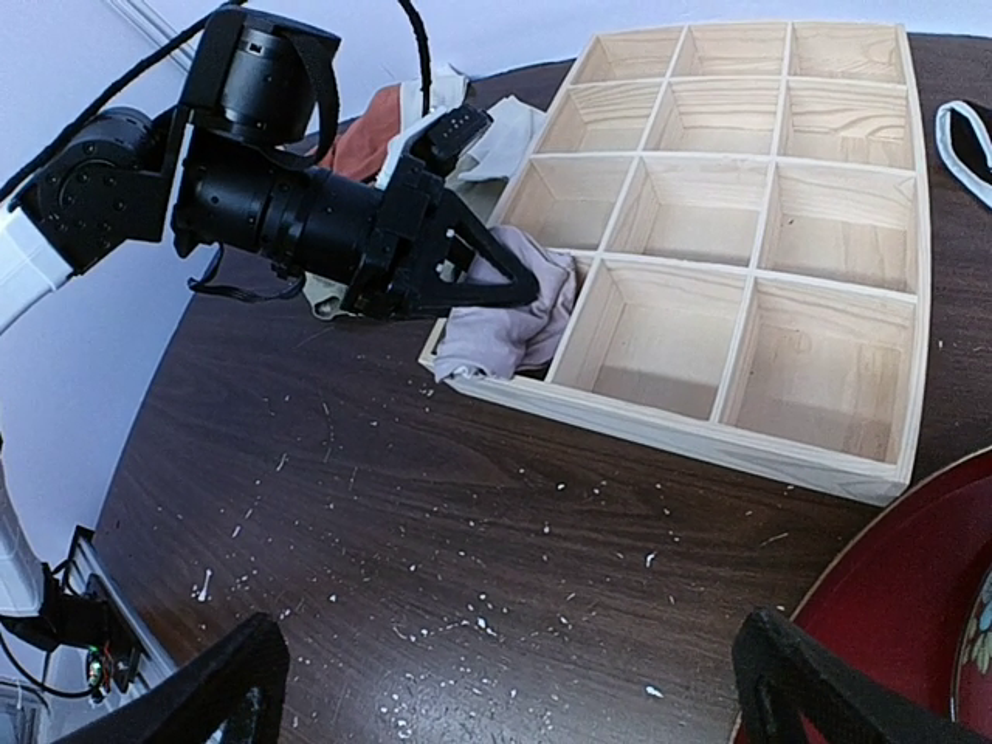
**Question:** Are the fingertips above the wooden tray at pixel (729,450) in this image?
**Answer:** No.

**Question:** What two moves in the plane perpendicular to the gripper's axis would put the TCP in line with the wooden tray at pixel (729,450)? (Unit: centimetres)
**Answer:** It's 10.0 centimetres to the right and 3.3 centimetres down in the gripper's frame.

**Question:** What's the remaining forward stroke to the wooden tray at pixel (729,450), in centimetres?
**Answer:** I'd say 12.4 centimetres.

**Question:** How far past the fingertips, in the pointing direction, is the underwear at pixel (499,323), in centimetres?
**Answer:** 21.3 centimetres in the pointing direction.

